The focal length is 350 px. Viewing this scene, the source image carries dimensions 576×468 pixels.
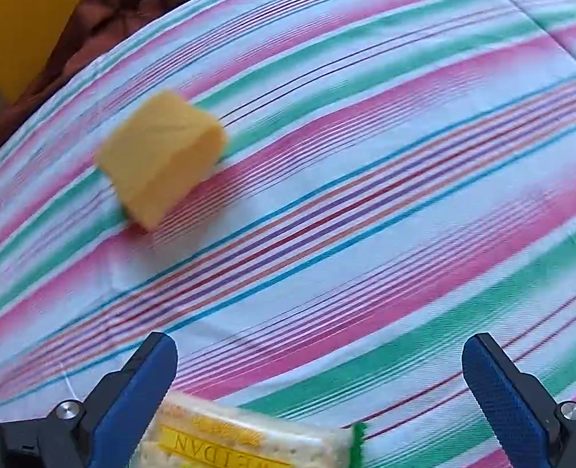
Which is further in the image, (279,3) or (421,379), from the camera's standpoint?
(279,3)

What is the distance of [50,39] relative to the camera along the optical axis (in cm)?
60.4

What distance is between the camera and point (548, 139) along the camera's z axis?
0.474 ft

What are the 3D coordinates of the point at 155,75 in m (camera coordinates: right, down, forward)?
(-0.109, -0.126, 0.250)

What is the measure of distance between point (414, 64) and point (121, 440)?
0.22 m

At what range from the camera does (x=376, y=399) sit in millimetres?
129

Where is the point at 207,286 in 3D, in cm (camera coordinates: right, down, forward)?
(-4.0, 2.6, 17.1)

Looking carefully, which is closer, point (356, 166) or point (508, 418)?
point (508, 418)

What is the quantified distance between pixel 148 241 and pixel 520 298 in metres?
0.19

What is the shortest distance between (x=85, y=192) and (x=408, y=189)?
21.5 cm

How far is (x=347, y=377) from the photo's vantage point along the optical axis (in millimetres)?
136

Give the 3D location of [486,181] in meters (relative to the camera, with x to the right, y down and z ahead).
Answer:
(0.094, -0.025, 0.148)

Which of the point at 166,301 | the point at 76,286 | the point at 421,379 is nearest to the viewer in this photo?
the point at 421,379

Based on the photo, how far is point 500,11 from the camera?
0.602 ft

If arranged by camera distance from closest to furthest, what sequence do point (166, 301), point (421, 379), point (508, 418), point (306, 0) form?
point (508, 418) → point (421, 379) → point (166, 301) → point (306, 0)

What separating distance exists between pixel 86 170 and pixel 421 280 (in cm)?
24.0

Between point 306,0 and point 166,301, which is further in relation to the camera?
point 306,0

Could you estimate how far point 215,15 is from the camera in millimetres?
260

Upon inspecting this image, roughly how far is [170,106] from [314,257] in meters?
0.12

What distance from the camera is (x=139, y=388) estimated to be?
8.3cm

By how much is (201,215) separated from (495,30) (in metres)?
0.23

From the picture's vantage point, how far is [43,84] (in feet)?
1.30

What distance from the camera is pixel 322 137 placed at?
0.599 ft
